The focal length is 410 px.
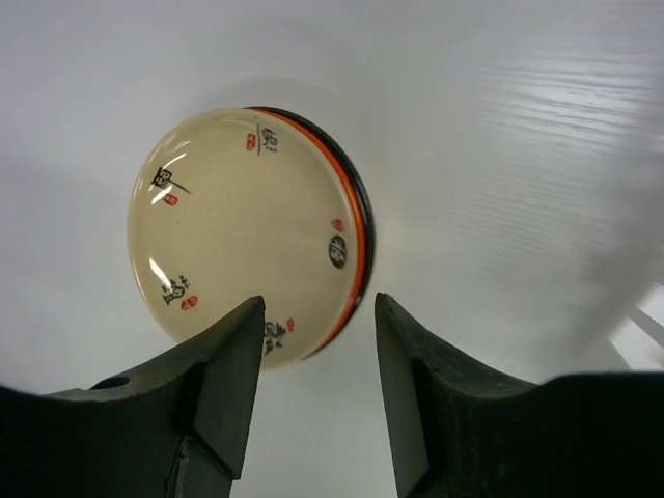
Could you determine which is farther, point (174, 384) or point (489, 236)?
point (489, 236)

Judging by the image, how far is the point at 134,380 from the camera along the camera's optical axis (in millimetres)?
75

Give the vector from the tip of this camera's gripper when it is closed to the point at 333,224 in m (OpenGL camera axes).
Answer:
(0.005, 0.034, -0.070)

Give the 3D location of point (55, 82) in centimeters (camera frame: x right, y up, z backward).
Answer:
(-21.7, 13.2, -31.6)

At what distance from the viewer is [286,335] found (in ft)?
0.784

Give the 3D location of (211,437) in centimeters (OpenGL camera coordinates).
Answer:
(-2.4, -3.6, -7.9)

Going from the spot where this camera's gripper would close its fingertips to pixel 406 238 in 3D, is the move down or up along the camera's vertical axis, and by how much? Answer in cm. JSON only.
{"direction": "up", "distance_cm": 2.7}

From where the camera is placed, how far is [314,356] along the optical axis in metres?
0.274

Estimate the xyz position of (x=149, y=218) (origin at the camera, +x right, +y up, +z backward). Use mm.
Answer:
(-117, 21, -259)

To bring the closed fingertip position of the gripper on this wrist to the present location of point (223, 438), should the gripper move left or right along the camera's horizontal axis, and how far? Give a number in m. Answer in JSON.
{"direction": "left", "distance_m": 0.019}

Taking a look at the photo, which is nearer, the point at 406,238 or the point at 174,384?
the point at 174,384

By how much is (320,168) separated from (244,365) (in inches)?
4.99

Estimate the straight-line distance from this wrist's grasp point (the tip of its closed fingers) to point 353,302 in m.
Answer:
0.068

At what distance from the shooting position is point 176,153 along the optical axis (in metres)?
0.243

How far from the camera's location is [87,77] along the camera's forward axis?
30.6 centimetres

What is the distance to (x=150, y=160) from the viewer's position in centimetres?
24.5

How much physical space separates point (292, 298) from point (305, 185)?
6.6cm

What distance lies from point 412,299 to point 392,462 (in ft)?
0.526

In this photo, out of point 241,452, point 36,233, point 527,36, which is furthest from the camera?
point 36,233

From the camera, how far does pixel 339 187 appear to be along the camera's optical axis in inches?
8.13

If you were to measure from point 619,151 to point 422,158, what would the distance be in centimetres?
9.8

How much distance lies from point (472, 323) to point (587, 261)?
69 millimetres

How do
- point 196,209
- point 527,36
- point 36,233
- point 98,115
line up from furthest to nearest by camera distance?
point 36,233 > point 98,115 > point 196,209 > point 527,36

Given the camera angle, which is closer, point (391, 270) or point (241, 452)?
point (241, 452)

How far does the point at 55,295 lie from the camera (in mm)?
348

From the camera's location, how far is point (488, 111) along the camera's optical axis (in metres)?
0.221

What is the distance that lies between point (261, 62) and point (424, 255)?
0.521ft
